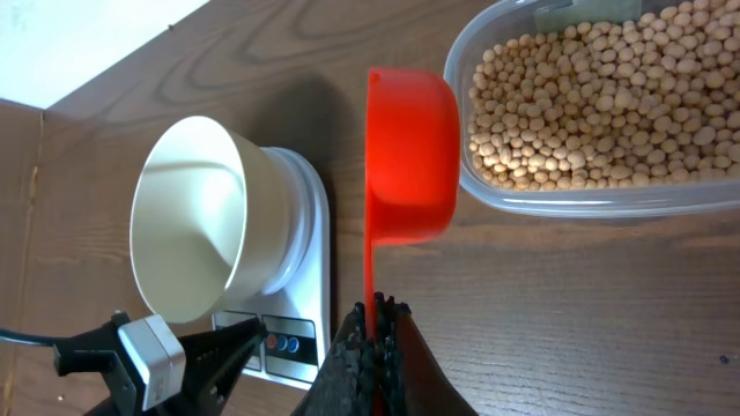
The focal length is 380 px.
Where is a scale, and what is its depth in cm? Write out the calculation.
Location: (291, 304)
Opposite edges: (257, 377), (317, 175)
Size in pixels = √((317 − 257)² + (377 − 175)²) = 211 px
Actual size ≈ 20.2 cm
Depth = focal length × actual size ÷ size in pixels = 380 × 20.2 ÷ 211 = 36.4 cm
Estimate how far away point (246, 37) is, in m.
0.450
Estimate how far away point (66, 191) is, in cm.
72.5
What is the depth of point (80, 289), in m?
0.641
